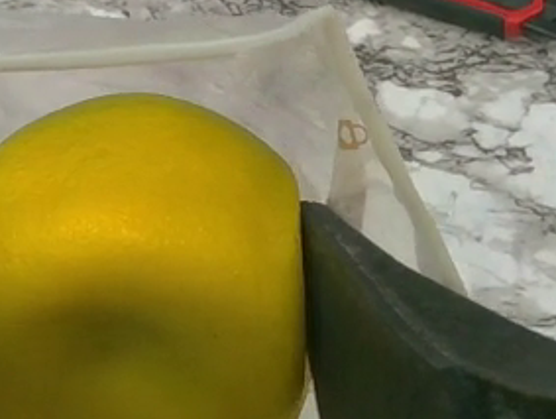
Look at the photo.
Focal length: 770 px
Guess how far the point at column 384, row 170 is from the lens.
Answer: 0.319 m
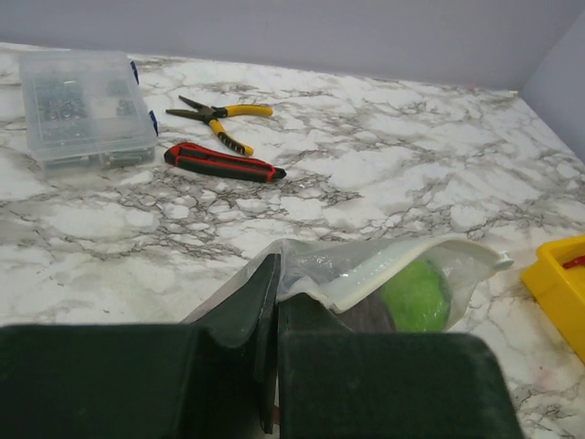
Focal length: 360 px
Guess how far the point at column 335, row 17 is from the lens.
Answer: 0.645 m
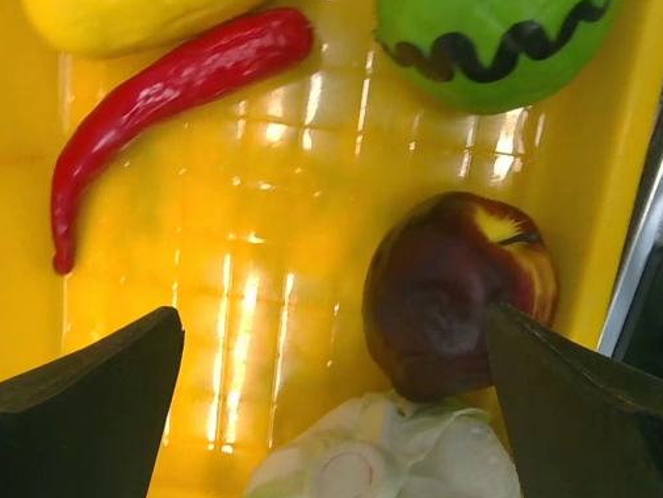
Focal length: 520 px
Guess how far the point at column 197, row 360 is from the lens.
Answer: 0.259 m
